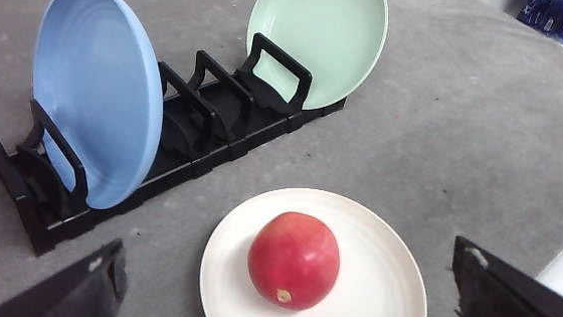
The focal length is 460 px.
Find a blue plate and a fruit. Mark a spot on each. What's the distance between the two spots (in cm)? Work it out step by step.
Blue plate: at (98, 87), depth ≈ 44.1 cm
Fruit: at (294, 254), depth ≈ 36.8 cm
Offset in the image plane ≈ 23.6 cm
Depth offset = 44.1 − 36.8 = 7.3 cm
Distance = √(offset in the image plane² + depth offset²) = √(23.6² + 7.3²) = 24.7 cm
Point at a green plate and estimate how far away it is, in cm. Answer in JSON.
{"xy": [321, 7], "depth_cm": 60.1}
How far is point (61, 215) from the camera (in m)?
0.411
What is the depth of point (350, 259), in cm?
45.5
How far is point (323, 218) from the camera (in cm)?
47.8
